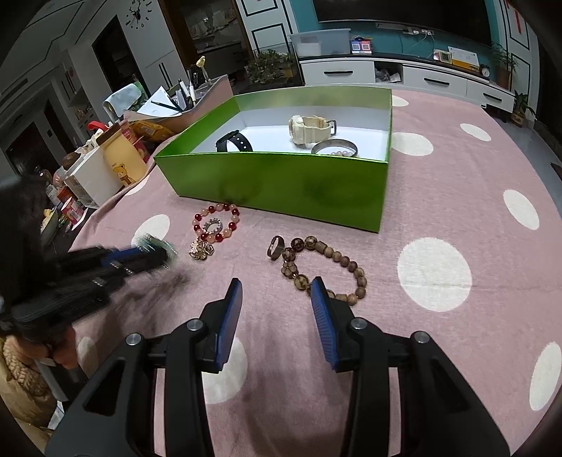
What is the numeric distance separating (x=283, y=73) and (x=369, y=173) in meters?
2.003

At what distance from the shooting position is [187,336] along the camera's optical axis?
6.9 centimetres

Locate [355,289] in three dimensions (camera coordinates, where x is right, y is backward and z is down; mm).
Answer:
(59, -152, 46)

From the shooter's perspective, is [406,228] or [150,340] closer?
[150,340]

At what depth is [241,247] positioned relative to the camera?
0.205 m

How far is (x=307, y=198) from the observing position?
0.184 metres

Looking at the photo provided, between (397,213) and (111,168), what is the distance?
54.8 centimetres

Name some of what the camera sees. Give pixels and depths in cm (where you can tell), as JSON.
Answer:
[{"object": "black watch", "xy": [235, 140], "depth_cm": 24.0}, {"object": "silver bangle", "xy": [334, 147]}, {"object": "cream watch", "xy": [308, 129], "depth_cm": 26.5}, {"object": "brown wooden bead bracelet", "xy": [326, 267]}, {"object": "green box", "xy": [281, 182], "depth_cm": 18.3}, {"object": "red-and-pink bead bracelet", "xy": [235, 219]}]

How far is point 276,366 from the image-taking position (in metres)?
0.129

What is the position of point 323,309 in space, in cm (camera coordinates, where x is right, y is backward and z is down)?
(2.1, -9.2, 3.7)

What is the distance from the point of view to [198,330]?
0.239 feet

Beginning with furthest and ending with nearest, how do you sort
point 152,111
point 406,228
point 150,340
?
point 152,111 → point 406,228 → point 150,340

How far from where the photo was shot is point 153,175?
0.380 meters

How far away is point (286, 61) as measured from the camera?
59.32 inches

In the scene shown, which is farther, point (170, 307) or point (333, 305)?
point (170, 307)

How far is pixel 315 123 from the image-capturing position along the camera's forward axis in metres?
0.306

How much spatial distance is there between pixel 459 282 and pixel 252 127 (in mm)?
407

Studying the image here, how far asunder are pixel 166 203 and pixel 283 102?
0.819 feet
